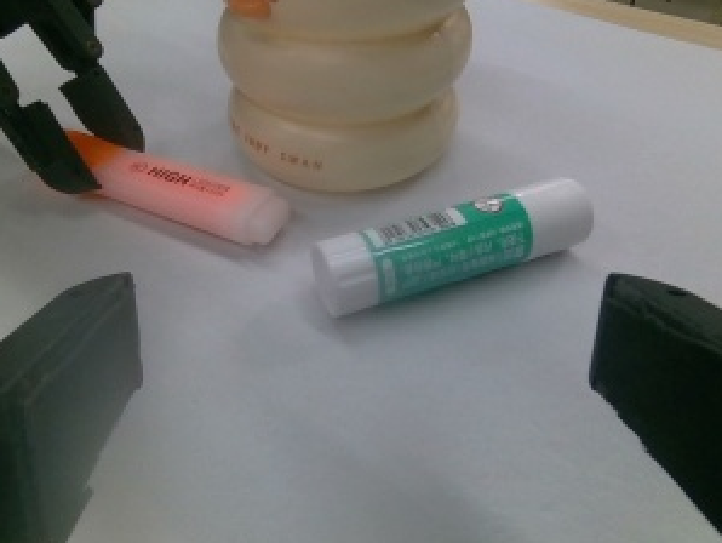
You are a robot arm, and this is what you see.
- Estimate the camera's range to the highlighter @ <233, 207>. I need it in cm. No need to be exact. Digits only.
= 19
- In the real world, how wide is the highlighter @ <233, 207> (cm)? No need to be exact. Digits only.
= 2
